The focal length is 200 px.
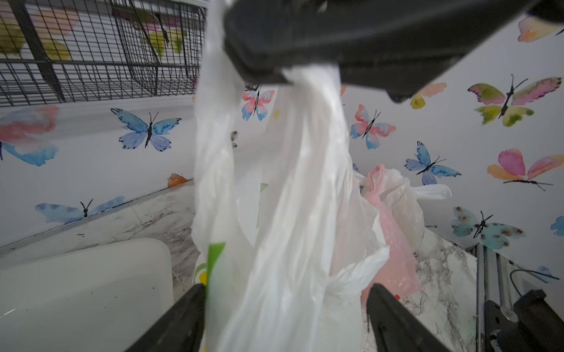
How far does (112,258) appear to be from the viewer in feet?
1.028

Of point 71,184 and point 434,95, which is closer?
point 71,184

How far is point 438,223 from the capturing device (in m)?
0.649

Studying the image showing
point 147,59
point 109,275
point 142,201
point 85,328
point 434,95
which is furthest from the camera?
point 434,95

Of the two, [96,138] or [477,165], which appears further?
[477,165]

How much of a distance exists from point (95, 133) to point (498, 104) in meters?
0.914

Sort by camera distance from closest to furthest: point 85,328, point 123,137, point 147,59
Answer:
point 85,328 < point 147,59 < point 123,137

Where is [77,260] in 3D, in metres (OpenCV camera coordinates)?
(-0.309, 0.112, 0.293)

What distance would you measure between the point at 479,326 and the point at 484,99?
0.485 meters

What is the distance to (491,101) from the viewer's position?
1.587 ft

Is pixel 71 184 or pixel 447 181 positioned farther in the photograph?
pixel 447 181

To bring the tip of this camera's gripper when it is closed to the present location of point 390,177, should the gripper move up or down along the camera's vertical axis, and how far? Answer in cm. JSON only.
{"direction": "up", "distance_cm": 5.4}

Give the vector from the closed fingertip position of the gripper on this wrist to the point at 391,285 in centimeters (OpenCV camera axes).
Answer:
(19.0, 12.8, 25.8)

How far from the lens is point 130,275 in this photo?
0.342 meters

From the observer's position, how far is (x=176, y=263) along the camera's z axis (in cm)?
38.7

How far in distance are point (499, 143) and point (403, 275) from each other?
0.434 meters

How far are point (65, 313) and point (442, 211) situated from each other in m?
0.899

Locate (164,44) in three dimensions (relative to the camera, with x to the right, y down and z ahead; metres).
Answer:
(-0.254, -0.267, 0.415)

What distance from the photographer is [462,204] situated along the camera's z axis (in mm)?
588

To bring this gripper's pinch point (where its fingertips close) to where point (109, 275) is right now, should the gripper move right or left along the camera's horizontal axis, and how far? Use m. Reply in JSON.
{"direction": "left", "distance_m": 0.287}

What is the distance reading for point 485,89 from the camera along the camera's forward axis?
0.482 metres

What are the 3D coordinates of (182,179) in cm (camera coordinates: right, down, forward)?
(-31.1, -0.1, 60.2)

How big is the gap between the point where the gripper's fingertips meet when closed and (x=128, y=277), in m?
0.380

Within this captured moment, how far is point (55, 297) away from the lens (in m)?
0.298

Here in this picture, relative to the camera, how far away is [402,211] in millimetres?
457

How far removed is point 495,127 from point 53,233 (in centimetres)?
101.6

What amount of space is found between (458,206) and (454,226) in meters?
0.068
